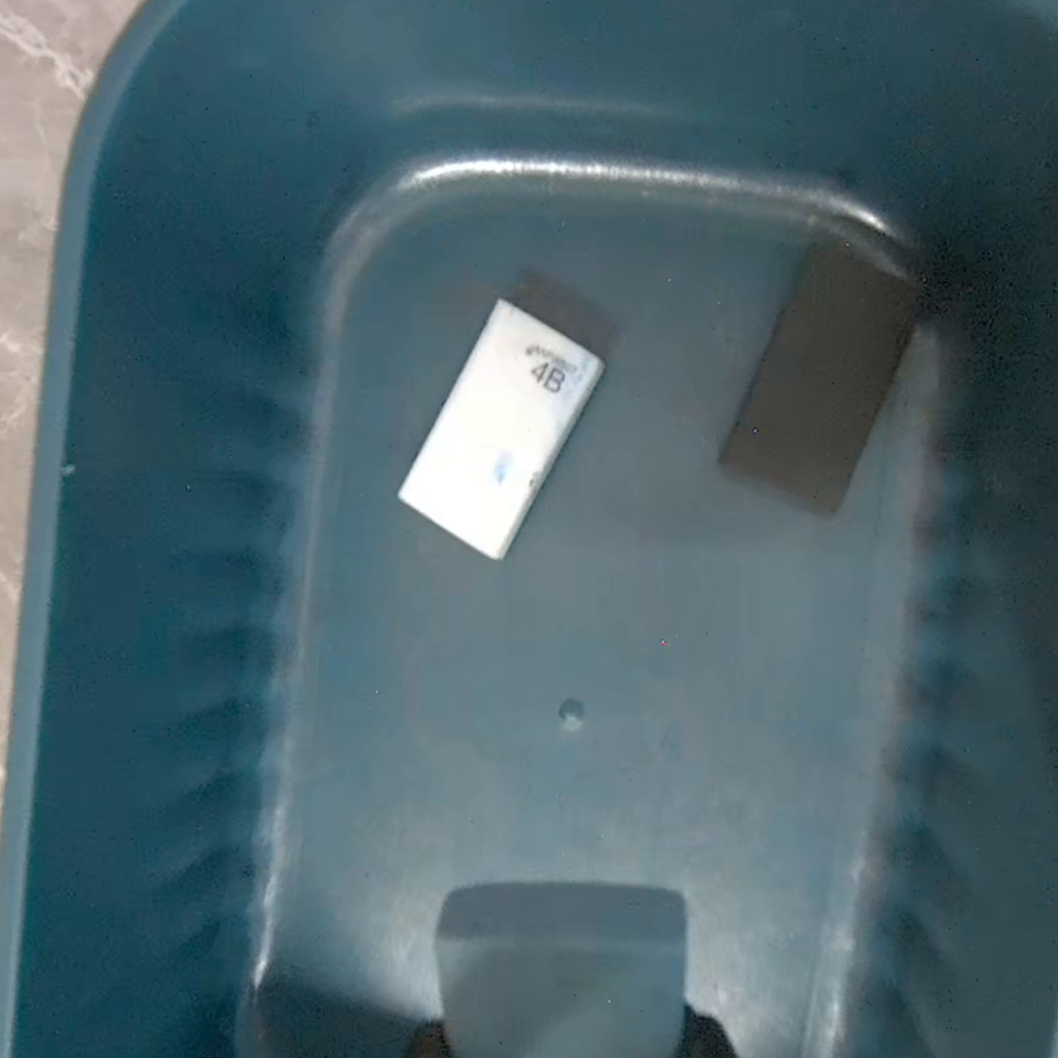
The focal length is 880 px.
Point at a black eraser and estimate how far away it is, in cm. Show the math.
Pixel: (828, 365)
Endpoints: (765, 351), (883, 401)
Apparent size = √((883 − 765)² + (401 − 351)²) = 128 px
Real size ≈ 2.4 cm
Depth = focal length × real size ÷ apparent size = 880 × 2.4 ÷ 128 = 16.5 cm
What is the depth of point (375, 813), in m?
0.197
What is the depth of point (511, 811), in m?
0.193
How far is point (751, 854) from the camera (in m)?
0.185
